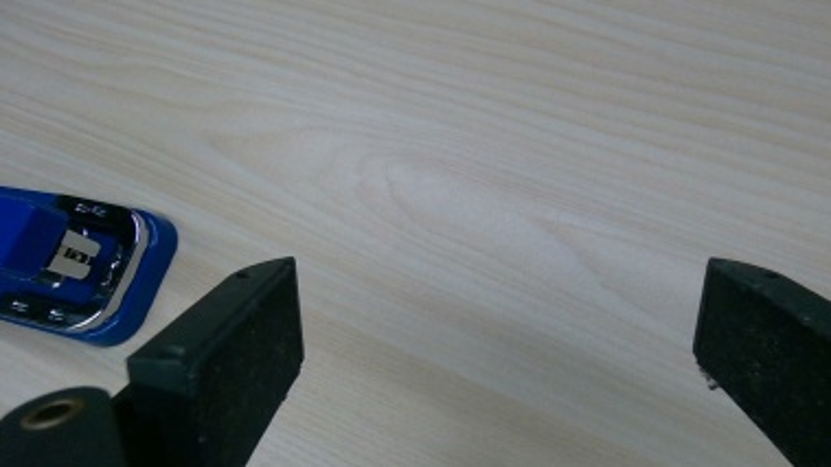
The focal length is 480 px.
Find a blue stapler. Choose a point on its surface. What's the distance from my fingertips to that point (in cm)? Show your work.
Where the fingertips would meet: at (495, 277), depth: about 11.2 cm
Blue stapler: at (82, 248), depth: about 17.5 cm
Forward = object depth - fingertip depth = 17.5 - 11.2 = 6.3 cm
Right of the fingertips: about -14.8 cm
Down from the fingertips: about -0.7 cm
Total distance = sqrt(forward^2 + right^2 + down^2) = sqrt(6.3^2 + (-14.8)^2 + (-0.7)^2) = 16.1 cm
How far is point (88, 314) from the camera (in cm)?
18.3
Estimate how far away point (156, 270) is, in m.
0.199
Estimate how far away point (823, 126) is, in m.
0.199
